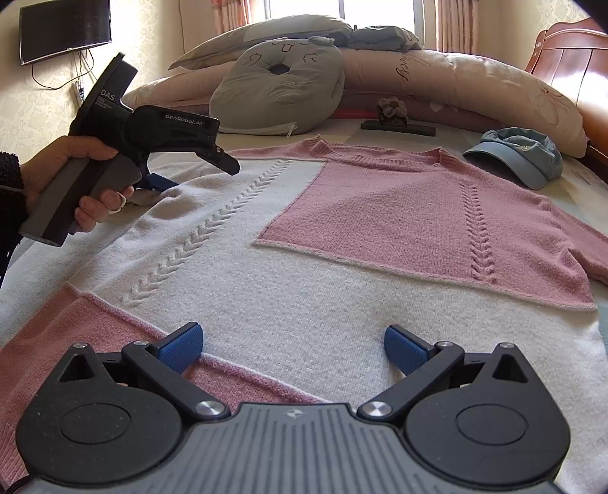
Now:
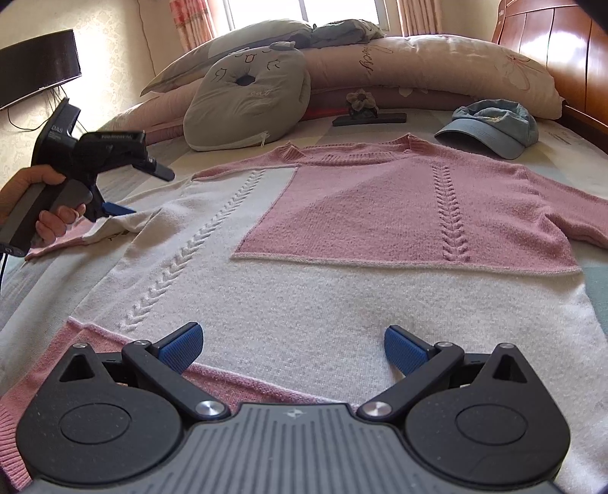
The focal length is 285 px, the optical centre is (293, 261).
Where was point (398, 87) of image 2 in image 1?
[429, 101]
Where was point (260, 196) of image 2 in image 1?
[286, 185]
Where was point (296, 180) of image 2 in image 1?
[324, 175]
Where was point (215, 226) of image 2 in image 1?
[236, 209]
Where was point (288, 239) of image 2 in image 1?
[315, 234]
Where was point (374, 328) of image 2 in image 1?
hidden
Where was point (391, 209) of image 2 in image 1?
[421, 219]
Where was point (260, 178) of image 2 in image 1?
[286, 167]
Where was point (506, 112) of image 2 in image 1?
[535, 143]
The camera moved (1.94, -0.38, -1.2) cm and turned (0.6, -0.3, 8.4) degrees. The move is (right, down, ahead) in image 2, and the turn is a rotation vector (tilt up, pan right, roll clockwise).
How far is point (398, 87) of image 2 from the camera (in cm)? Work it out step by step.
In image 1: (429, 101)
Lens distortion: too large to triangulate
Estimated depth ≈ 60.6 cm
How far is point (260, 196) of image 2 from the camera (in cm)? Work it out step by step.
In image 1: (286, 185)
Lens distortion: small
With the camera's turn undone = (286, 185) rotated by (-0.6, 0.3, -8.4) degrees = (277, 190)
Disparity in x = 277 - 260 = 17 px
Pixels from centre = 277 - 293 = -16 px
Depth = (focal length · move right - pixels from centre · move ahead) / disparity = (285 · 1.94 - (-16) · (-1.2)) / 17 = (552.9 - 19.2) / 17 = 533.7 / 17 = 31.4 cm
